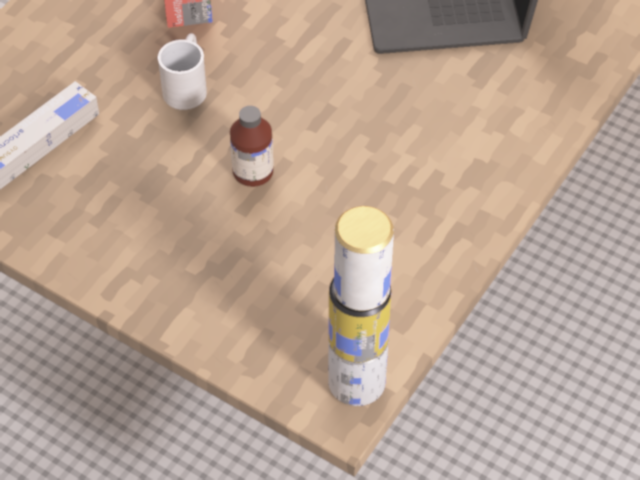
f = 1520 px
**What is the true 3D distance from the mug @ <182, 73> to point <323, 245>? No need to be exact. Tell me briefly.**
Straight line: 0.3 meters.

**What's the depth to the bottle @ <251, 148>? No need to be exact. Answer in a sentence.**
It's 2.1 meters away.

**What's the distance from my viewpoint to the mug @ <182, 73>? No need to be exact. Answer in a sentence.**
I'd say 2.2 meters.

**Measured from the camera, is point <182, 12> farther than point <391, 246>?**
Yes

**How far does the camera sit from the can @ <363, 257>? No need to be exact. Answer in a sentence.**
I'd estimate 1.7 meters.

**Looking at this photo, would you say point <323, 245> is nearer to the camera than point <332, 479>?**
Yes

